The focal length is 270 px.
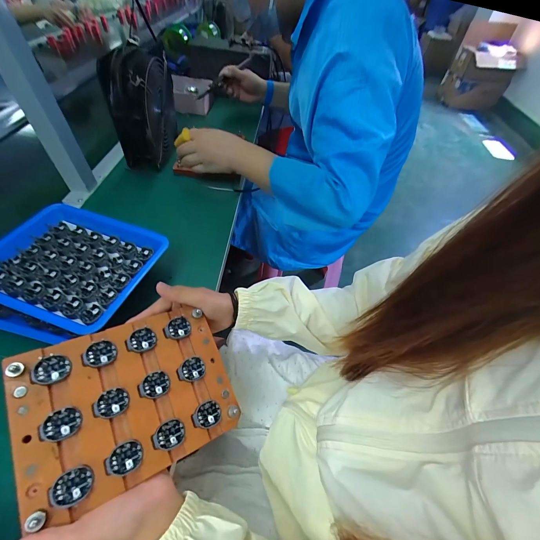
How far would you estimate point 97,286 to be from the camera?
1.192 ft

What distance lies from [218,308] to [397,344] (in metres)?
0.219

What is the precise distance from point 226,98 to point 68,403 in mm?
835

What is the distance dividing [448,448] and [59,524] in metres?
0.302

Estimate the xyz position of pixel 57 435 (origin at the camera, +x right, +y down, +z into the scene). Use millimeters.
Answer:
(-187, 146, 236)

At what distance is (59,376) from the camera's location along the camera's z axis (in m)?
0.255

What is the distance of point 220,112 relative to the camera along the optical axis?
0.815 meters

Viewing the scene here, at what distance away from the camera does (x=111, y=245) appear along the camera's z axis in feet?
1.346

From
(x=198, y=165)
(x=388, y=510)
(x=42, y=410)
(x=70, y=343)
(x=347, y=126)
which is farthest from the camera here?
(x=198, y=165)

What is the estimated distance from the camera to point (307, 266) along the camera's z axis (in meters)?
0.825

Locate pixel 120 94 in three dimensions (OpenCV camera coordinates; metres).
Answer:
(-0.267, -0.313, 0.476)

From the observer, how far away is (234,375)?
42.2 cm

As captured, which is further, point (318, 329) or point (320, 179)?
point (320, 179)

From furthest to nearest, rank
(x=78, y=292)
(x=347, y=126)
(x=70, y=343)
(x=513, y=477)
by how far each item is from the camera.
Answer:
(x=347, y=126) → (x=78, y=292) → (x=70, y=343) → (x=513, y=477)

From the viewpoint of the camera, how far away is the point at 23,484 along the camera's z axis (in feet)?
0.713

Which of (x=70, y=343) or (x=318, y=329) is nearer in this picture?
(x=70, y=343)

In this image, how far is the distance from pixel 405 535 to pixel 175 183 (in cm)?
62.7

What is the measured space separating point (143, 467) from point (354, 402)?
20.4 cm

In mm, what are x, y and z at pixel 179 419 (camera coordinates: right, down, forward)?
(-94, 156, 279)

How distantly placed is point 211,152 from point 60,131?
256 millimetres

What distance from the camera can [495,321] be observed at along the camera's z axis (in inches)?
6.08

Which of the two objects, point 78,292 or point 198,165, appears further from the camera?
point 198,165

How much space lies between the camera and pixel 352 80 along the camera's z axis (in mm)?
411
